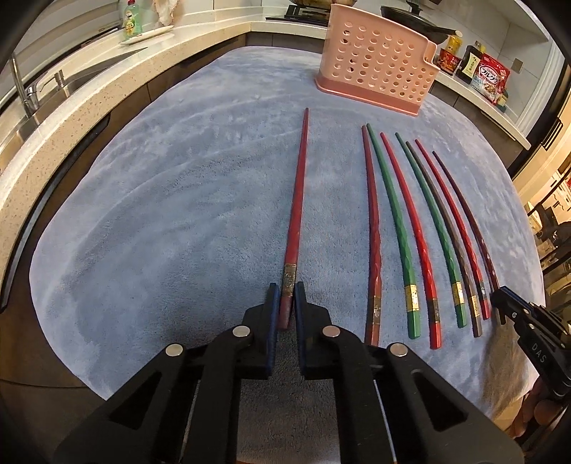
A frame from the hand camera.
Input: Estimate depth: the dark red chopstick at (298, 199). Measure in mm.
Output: 168 mm
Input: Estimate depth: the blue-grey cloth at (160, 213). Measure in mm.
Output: 148 mm
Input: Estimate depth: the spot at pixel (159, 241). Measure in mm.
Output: 138 mm
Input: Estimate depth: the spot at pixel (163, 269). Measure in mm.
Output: 129 mm
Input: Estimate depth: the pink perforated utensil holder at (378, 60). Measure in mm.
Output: 222 mm
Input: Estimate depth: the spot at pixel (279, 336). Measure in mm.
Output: 119 mm
